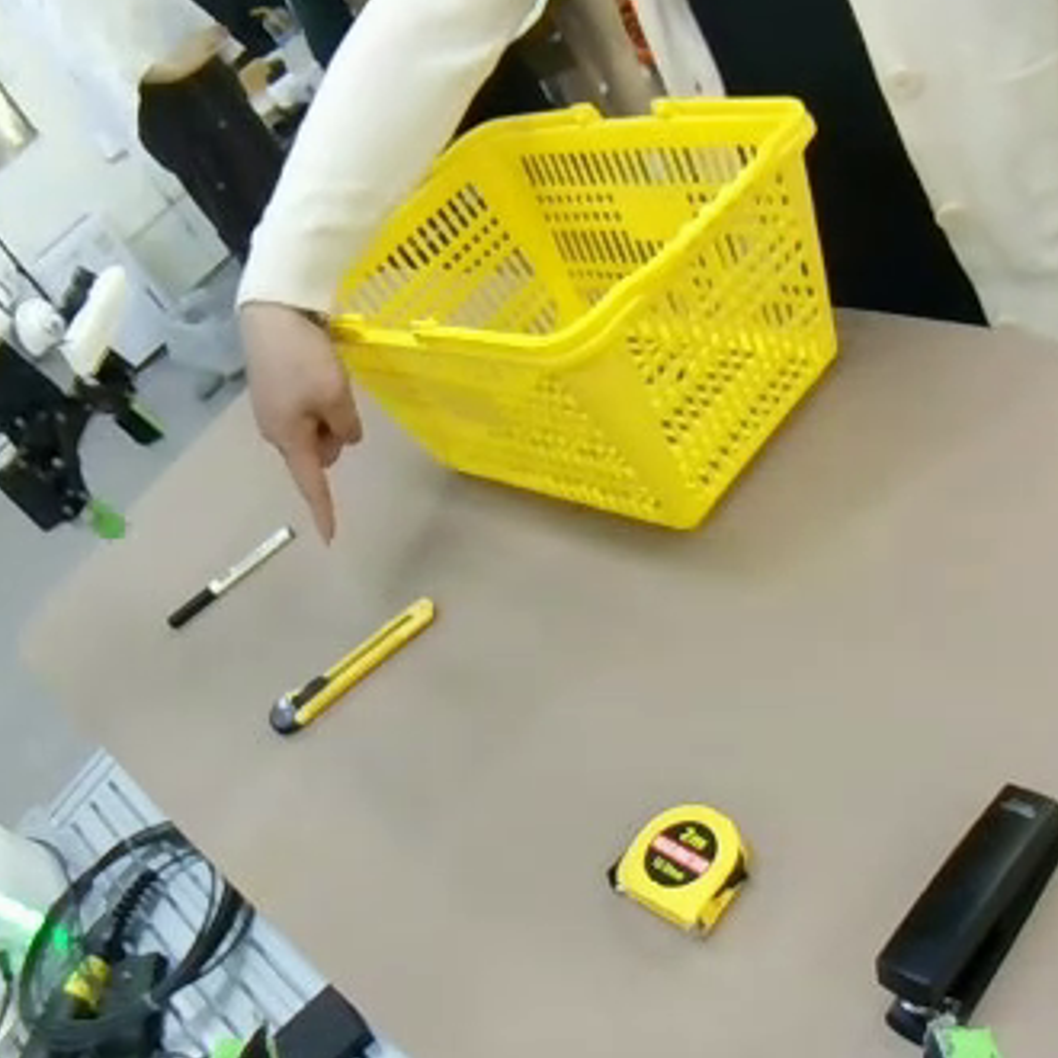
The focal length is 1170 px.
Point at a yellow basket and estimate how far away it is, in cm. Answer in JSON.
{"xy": [646, 315], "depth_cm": 62.3}
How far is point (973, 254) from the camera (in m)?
0.78
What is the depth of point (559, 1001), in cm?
57.9
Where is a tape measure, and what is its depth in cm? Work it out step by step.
Position in the image: (684, 867)
Opposite edges: (654, 911), (720, 812)
Size in the image = sqrt((720 - 654)^2 + (911 - 812)^2) = 119 px
Physical size ≈ 6.0 cm
Depth = focal length * physical size / size in the image = 1170 * 6.0 / 119 = 59.0 cm
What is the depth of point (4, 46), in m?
3.53
